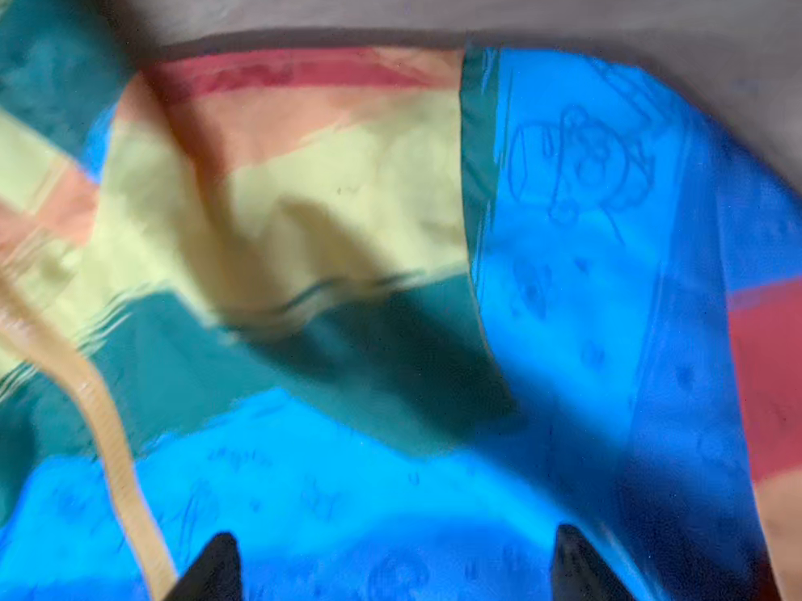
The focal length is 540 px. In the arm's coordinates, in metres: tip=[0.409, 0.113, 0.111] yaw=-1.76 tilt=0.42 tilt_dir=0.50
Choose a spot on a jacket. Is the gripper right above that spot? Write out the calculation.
Jacket: pixel (309, 356)
Going straight down, the gripper lands at: (451, 379)
Gap right in the picture: about -0.043 m
Gap up in the picture: about 0.007 m
Picture right, in the arm's axes = (cos(yaw), sin(yaw)) = (cos(-1.76), sin(-1.76)) = (-0.188, -0.982)
Picture up, in the arm's axes = (-sin(yaw), cos(yaw)) = (0.982, -0.188)
Move = gap right * picture right + gap up * picture up = -0.043 * (-0.188, -0.982) + 0.007 * (0.982, -0.188) = (0.015, 0.041) m
New position = tip + move = (0.409, 0.113) + (0.015, 0.041) = (0.424, 0.154) m
Distance to move = sqrt(0.015^2 + 0.041^2) = 0.044 m
Lined up (within 0.02 m)? 0.044 >= 0.02, so no
